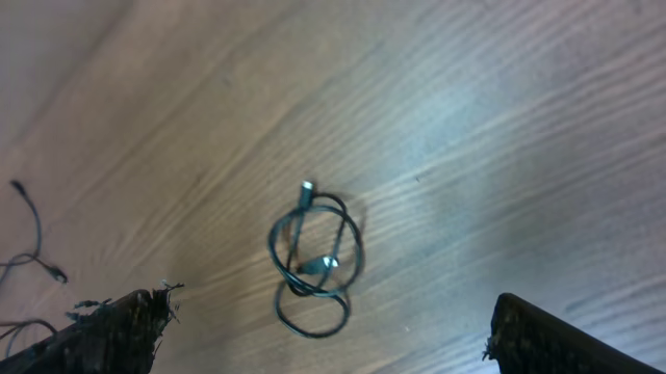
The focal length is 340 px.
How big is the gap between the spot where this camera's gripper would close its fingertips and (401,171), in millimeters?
244

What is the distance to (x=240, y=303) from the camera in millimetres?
416

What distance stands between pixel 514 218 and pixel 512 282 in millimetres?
56

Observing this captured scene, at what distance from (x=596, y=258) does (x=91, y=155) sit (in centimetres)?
62.9

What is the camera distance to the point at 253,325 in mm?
411

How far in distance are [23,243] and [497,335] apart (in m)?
0.786

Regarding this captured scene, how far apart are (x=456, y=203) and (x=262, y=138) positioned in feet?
0.710

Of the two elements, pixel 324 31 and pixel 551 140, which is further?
pixel 324 31

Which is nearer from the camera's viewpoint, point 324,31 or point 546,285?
point 546,285

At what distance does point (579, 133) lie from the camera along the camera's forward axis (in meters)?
0.266

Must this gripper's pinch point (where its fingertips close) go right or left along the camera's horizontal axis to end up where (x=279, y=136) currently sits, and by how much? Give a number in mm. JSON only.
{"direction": "left", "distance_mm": 56}

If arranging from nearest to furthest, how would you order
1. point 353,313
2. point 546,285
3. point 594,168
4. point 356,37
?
point 594,168
point 546,285
point 356,37
point 353,313

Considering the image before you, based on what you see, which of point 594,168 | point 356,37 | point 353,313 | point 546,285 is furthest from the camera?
point 353,313

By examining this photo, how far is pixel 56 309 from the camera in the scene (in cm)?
57.7

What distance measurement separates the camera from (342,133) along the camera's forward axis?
344mm

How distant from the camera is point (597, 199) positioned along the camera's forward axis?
10.44 inches

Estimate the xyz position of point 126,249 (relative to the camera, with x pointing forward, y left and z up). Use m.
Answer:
(0.491, 0.298, -0.095)

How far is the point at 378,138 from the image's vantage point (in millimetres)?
330

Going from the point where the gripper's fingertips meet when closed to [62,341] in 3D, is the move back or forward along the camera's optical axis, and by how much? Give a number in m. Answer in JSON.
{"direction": "back", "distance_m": 0.032}

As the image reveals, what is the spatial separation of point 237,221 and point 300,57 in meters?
0.202

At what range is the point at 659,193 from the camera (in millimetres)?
250

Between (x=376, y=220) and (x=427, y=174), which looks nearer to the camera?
(x=427, y=174)

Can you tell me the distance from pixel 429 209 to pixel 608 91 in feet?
0.539

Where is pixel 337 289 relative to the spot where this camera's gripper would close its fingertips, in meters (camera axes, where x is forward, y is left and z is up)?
(0.265, -0.008, -0.076)

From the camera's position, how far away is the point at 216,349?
43.9 centimetres

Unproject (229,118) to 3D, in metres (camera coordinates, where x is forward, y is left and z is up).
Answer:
(0.398, 0.118, 0.078)

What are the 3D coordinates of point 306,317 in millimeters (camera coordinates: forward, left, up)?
(381, 27, -149)
